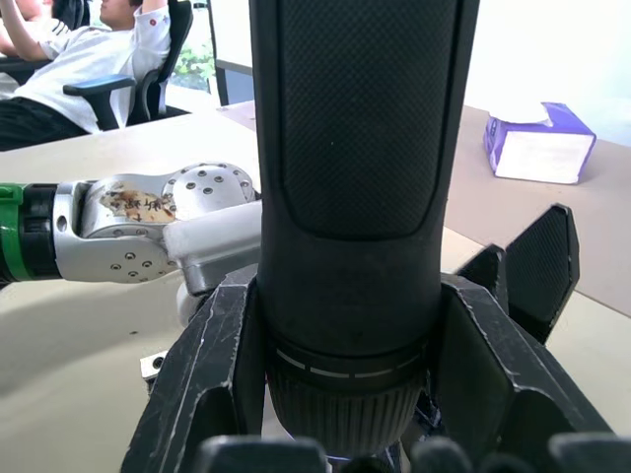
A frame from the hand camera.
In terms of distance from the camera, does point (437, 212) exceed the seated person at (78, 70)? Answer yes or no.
No

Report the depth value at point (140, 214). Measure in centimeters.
22.0 centimeters from the camera.

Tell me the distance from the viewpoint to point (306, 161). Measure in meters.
Somewhere near 0.061 meters.

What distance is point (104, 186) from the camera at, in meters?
Point (104, 186) sits about 0.225 meters away.

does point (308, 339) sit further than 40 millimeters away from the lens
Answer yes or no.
Yes

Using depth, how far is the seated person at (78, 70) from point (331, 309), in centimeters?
Straight line: 177.8 centimeters.

